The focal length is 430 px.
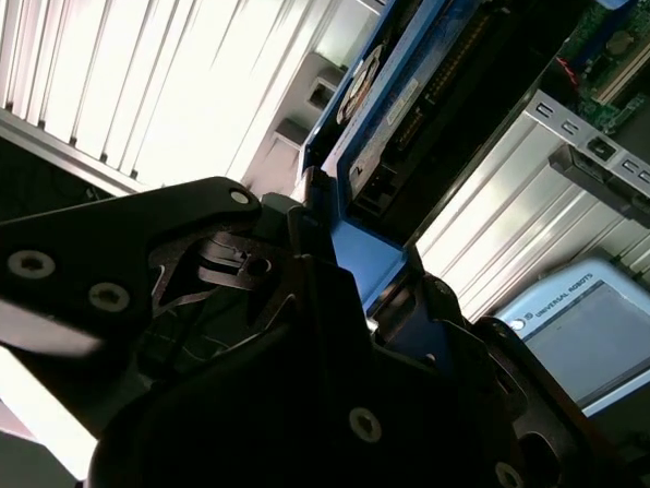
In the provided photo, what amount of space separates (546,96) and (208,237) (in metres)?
0.262

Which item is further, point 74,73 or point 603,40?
point 74,73

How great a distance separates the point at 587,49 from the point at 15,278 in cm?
48.1

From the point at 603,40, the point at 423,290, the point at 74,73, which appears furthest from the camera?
the point at 74,73

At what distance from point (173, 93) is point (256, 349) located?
0.462 meters

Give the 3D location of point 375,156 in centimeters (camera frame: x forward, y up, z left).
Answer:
(13.6, 2.7, -1.6)

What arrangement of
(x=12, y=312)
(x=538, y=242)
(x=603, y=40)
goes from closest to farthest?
(x=12, y=312) → (x=603, y=40) → (x=538, y=242)

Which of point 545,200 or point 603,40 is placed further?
point 545,200

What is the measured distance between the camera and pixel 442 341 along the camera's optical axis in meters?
0.103

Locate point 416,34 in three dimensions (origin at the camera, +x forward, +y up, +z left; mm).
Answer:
(139, 68, -29)

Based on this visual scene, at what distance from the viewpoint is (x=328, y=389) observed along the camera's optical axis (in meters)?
0.070

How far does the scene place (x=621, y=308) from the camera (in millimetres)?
529

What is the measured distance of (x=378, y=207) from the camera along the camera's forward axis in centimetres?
13.8

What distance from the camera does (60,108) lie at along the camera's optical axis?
0.493 meters

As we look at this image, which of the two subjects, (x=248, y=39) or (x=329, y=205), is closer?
(x=329, y=205)

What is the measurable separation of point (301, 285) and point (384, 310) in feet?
0.174

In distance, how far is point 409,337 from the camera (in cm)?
11.7

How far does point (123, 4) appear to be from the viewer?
0.431 m

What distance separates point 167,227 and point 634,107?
1.608 ft

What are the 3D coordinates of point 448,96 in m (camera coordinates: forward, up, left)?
(0.122, 0.042, -0.035)

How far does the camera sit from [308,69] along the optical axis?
44.4 centimetres

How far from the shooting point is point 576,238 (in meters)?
0.518
